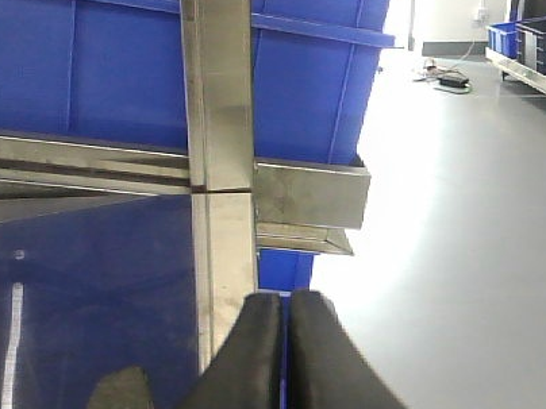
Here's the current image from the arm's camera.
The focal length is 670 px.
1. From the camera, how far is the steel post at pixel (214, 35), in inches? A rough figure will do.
The camera is 24 inches from the steel post at pixel (214, 35).
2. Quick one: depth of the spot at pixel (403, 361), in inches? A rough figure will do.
Somewhere near 72 inches.
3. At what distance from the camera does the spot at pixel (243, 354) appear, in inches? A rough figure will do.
Maybe 4 inches.
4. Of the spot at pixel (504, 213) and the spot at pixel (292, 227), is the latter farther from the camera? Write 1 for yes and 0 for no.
0
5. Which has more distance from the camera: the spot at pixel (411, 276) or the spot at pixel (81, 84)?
The spot at pixel (411, 276) is the farther one.
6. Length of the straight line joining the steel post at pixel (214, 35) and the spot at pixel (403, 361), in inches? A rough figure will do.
That's roughly 55 inches.
